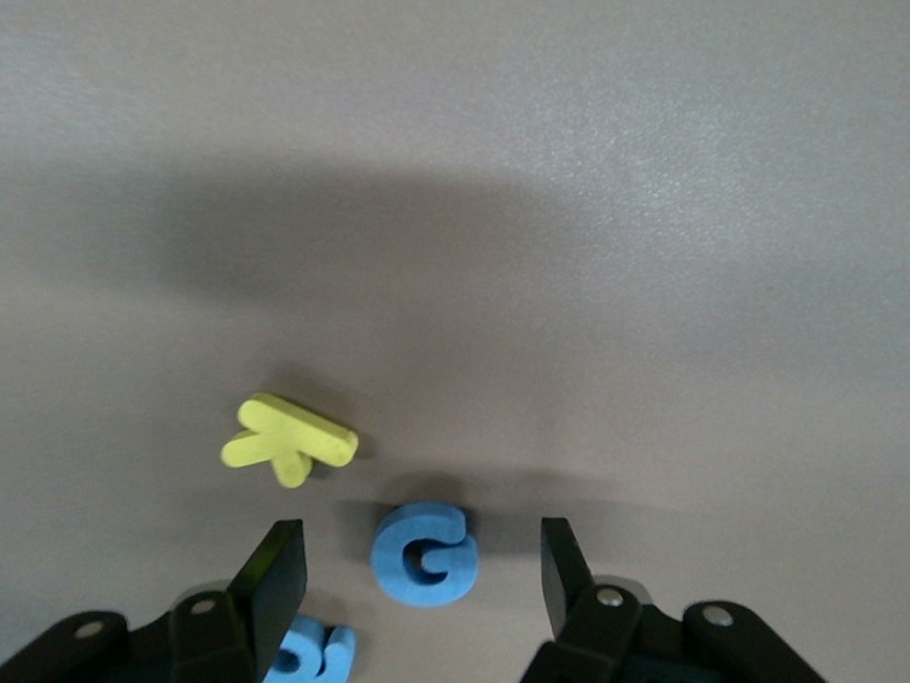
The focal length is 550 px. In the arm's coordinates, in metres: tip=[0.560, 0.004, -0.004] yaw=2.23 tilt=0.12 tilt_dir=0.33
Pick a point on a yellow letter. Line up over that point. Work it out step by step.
Yellow letter: at (287, 440)
Going straight down, the gripper lands at: (421, 544)
Offset right in the image: about -0.036 m
Offset up in the image: about 0.035 m
Image right, in the arm's axes = (cos(yaw), sin(yaw)) = (cos(2.23), sin(2.23)) = (-0.612, 0.790)
Image up, in the arm's axes = (-sin(yaw), cos(yaw)) = (-0.790, -0.612)
Move = offset right * image right + offset up * image up = -0.036 * (-0.612, 0.790) + 0.035 * (-0.790, -0.612) = (-0.006, -0.050) m
Goal = tip + move = (0.560, 0.004) + (-0.006, -0.050) = (0.554, -0.046) m
Length of the move = sqrt((-0.006)^2 + (-0.050)^2) = 0.050 m
Lined up to begin with (within 0.02 m)? 0.050 >= 0.02, so no
